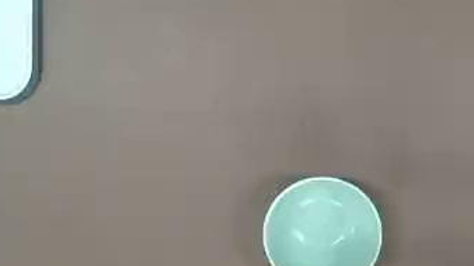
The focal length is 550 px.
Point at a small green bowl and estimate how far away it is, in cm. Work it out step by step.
Pixel: (323, 224)
Edge pixels: (262, 234), (382, 234)
Span in the image = 382 - 262 = 120 px
Actual span: about 12.7 cm
Distance from the camera = focal length * actual span / span in the image = 550 * 12.7 / 120 = 58.2 cm
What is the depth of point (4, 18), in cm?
57.5
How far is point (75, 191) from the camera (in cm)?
60.8
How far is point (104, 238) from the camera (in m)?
0.616
